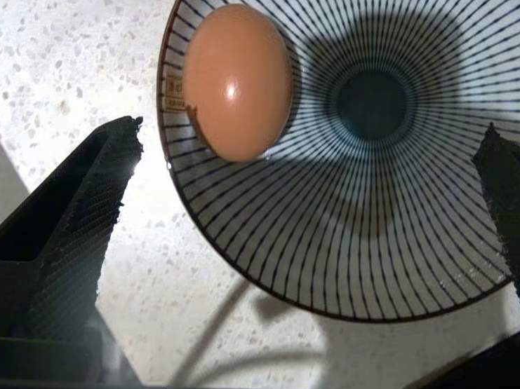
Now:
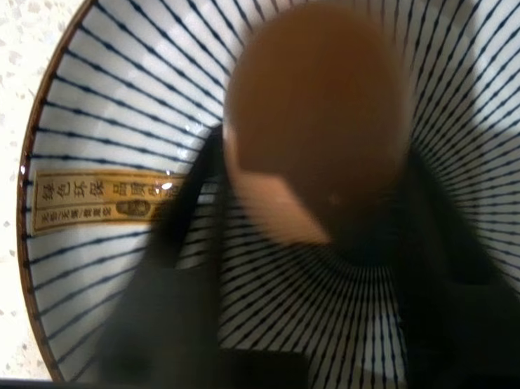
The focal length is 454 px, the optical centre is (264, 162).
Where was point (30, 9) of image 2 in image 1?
out of view
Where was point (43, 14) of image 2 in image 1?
out of view
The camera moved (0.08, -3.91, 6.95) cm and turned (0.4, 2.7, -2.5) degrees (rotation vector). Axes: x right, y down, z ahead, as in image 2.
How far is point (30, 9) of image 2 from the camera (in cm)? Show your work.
Match in image 1: out of view, so can't triangulate
Depth by eye: about 13.0 cm
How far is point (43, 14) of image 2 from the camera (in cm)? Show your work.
Match in image 1: out of view, so can't triangulate
Depth by eye: about 13.1 cm
